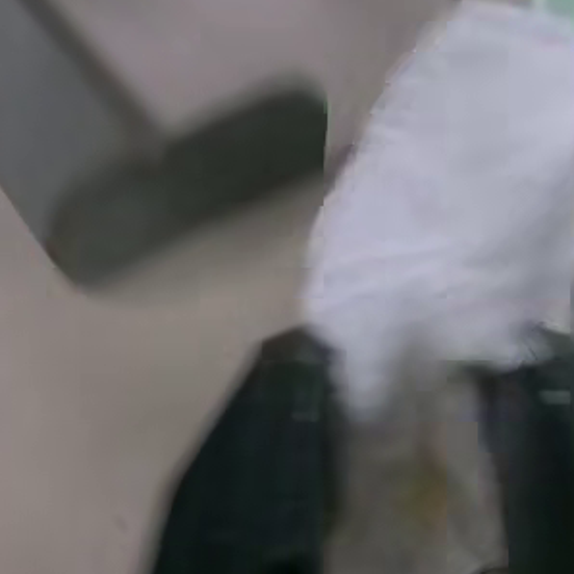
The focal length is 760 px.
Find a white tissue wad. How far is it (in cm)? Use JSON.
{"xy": [513, 151], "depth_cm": 9.3}
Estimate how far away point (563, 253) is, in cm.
9.4
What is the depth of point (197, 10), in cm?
17.4
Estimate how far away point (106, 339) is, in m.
0.127
